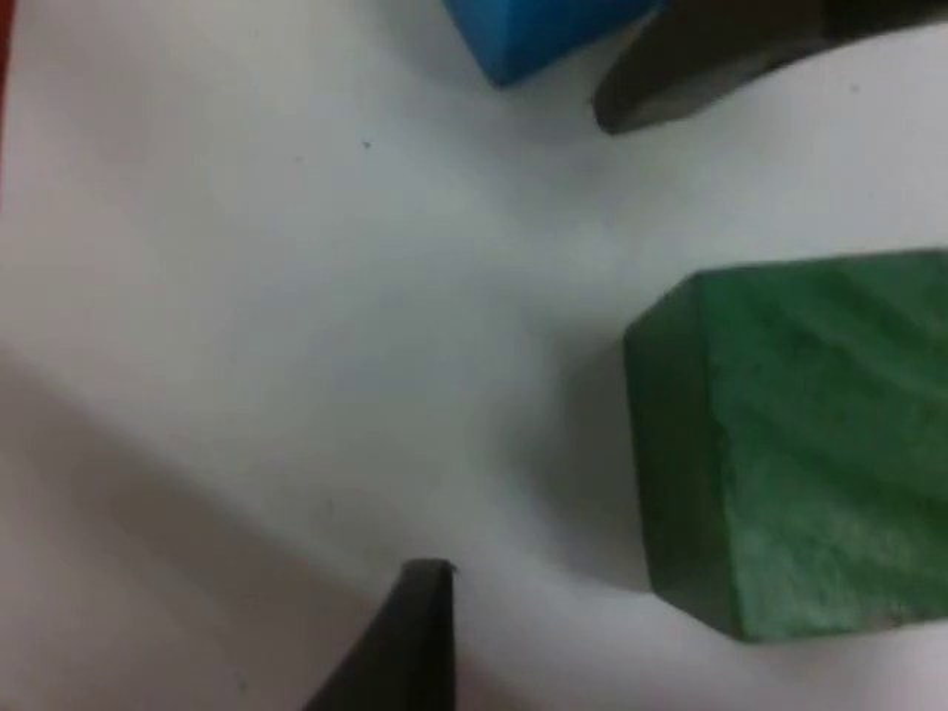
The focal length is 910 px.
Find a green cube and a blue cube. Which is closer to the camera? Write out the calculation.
Green cube: pixel (800, 445), depth ≈ 11.9 cm
Blue cube: pixel (541, 28), depth ≈ 16.0 cm
Comparison: 11.9 < 16.0
Closer to the camera: green cube
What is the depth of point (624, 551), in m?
0.166
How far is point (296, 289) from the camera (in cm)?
17.1
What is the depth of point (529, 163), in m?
0.176
